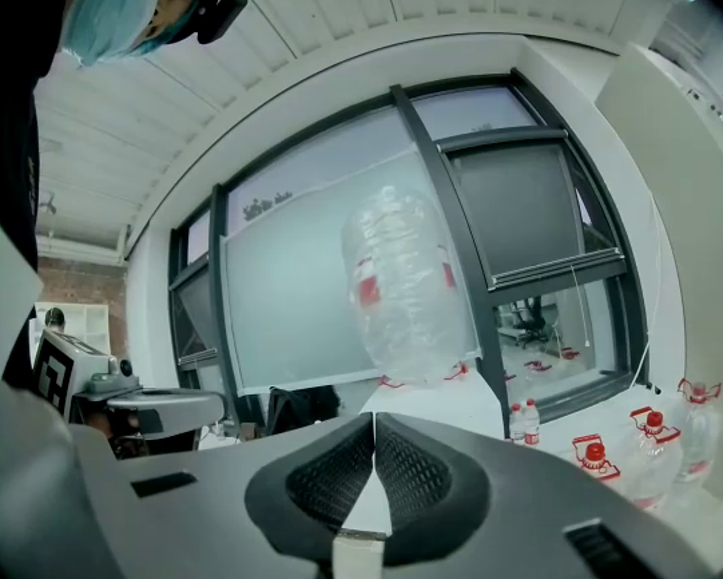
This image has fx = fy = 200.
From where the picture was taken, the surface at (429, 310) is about 38 cm away.
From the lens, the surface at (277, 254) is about 140 cm away.
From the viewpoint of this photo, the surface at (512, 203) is 90 cm away.
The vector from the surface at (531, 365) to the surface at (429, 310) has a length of 108 cm.
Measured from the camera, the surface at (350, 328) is 113 cm away.
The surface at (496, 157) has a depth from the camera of 95 cm.
